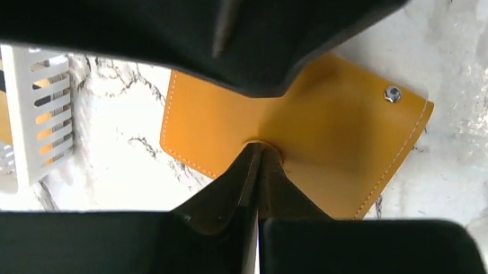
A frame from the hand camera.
Operator: Looking at the image, how far left or right of the fingertips is the white basket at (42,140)? [millimetres] Roughly is fine.
Robot: left 116 millimeters
Operator: At what distance from the camera does the white basket appear? [millimetres] Roughly is fine.
Robot: 185 millimeters
